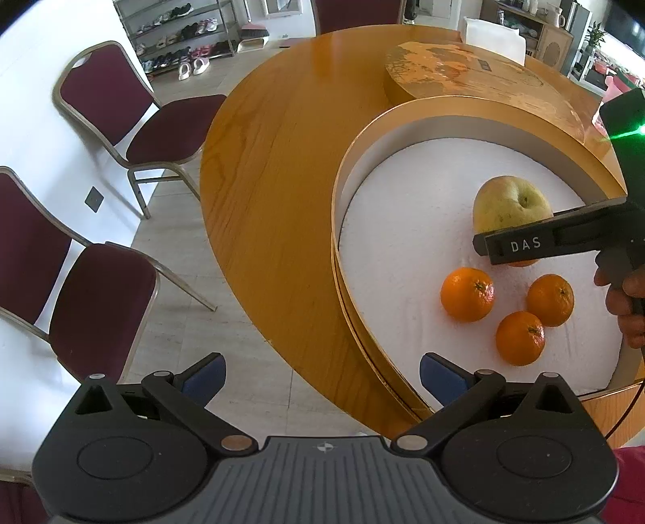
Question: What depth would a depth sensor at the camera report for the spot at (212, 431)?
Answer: 2.5 inches

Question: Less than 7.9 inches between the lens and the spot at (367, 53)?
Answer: nope

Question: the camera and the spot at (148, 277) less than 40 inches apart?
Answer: yep

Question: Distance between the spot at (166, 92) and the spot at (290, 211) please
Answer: 103.3 inches

